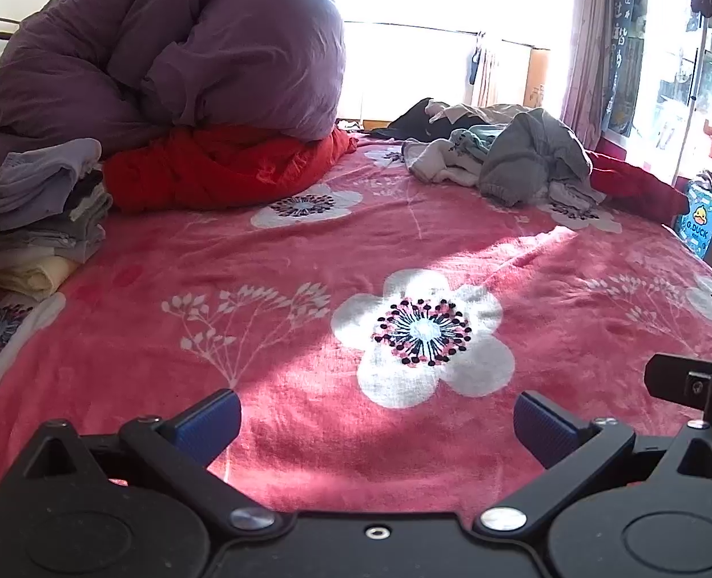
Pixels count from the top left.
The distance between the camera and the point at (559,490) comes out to 6 cm.
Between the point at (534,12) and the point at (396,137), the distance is 277 cm.
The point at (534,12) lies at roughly 287 cm from the camera.
